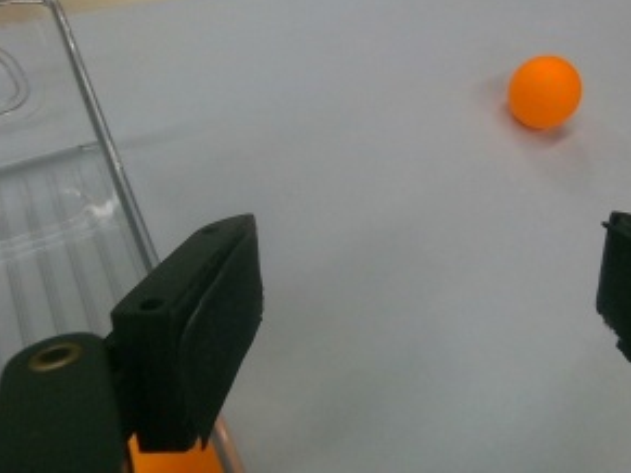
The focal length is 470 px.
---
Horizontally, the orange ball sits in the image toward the right.
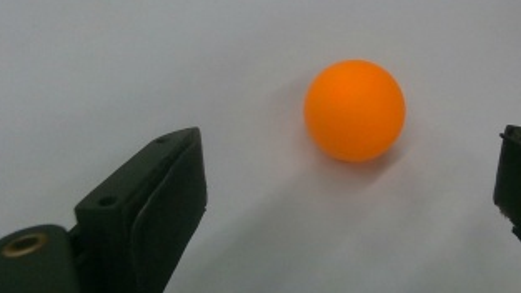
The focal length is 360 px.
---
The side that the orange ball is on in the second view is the right.
